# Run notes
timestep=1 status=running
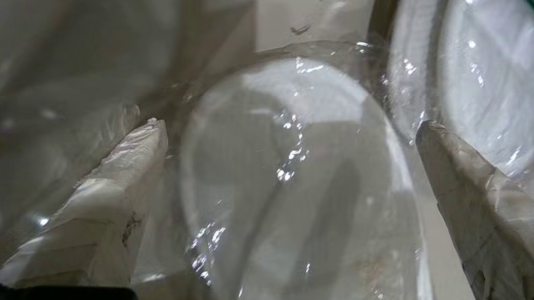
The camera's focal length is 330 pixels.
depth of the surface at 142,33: 30 centimeters
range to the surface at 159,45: 31 centimeters
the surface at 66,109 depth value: 29 centimeters
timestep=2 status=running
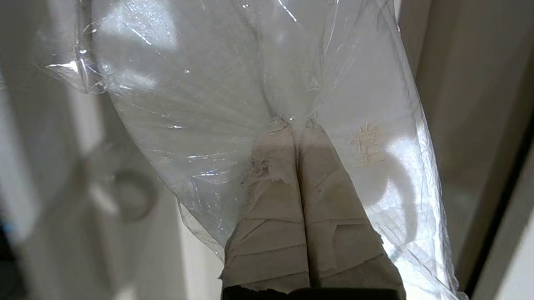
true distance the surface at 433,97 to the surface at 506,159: 11 centimeters
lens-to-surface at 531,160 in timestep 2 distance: 20 centimeters
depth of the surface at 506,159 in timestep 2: 23 centimeters
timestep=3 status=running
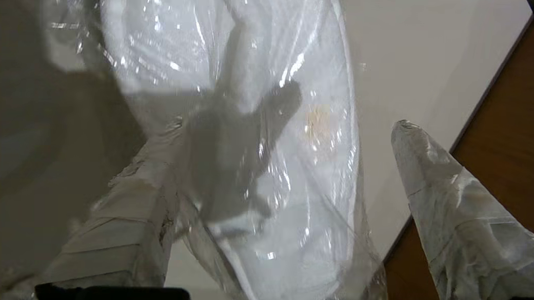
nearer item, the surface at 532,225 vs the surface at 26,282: the surface at 532,225
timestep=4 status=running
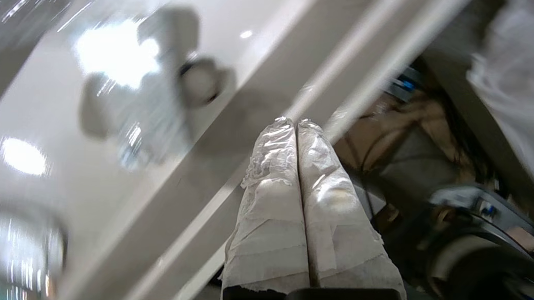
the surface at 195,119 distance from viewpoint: 46 centimeters
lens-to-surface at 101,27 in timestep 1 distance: 29 centimeters
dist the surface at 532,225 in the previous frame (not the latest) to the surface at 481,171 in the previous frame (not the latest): 6 centimeters
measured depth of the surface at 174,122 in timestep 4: 45 centimeters
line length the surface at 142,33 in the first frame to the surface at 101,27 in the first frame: 3 centimeters
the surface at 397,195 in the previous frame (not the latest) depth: 32 centimeters
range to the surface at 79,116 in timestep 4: 41 centimeters
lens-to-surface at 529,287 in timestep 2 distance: 20 centimeters
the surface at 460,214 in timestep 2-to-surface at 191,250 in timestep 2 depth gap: 14 centimeters
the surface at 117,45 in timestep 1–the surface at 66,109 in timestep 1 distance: 7 centimeters
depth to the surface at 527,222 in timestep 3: 28 centimeters
